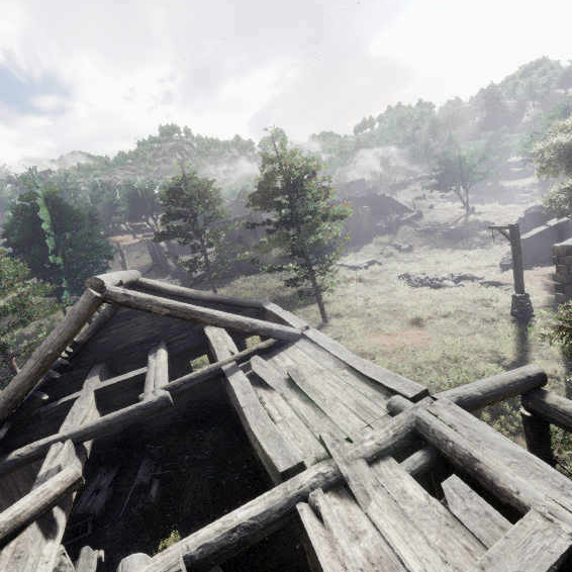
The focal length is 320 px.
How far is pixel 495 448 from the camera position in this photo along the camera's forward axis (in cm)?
420

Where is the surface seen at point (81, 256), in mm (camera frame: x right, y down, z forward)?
(-15295, -2212, 24016)

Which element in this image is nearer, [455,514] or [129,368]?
[455,514]

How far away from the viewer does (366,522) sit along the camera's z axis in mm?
3882

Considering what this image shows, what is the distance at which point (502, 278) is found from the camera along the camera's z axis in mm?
22698

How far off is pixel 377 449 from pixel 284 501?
1510 millimetres

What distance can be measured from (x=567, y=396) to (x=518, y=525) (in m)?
10.5

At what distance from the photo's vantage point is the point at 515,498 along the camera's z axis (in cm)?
357

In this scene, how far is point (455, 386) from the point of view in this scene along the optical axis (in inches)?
483

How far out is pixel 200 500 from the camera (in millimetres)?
10152

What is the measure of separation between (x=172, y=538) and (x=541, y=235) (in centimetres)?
3267

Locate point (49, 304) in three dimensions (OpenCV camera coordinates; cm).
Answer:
(-2507, 200, 3394)

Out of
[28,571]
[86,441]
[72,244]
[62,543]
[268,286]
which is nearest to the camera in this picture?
[28,571]

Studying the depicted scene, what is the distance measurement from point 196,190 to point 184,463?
18.7 metres

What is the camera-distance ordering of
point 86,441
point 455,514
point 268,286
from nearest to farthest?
point 455,514 → point 86,441 → point 268,286

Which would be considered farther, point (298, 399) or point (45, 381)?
point (45, 381)

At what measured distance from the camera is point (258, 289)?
29.2 meters

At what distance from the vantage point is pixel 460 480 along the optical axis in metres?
4.05

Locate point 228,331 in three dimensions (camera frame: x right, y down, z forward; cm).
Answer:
(-234, 189, 1318)

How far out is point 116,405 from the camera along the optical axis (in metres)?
9.69

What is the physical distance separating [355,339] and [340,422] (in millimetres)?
12116

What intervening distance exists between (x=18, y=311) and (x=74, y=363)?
20.1 ft

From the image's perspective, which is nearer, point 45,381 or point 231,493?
point 45,381
